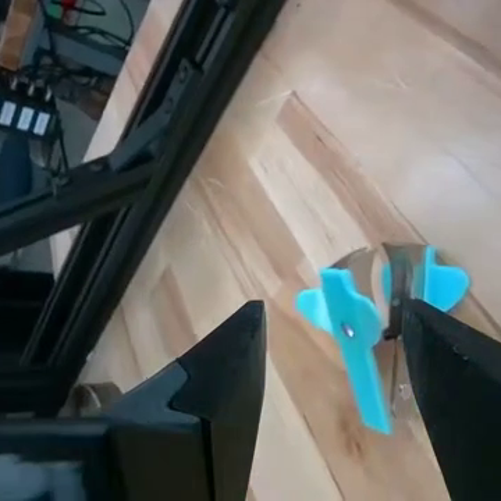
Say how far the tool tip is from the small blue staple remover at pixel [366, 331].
17 millimetres
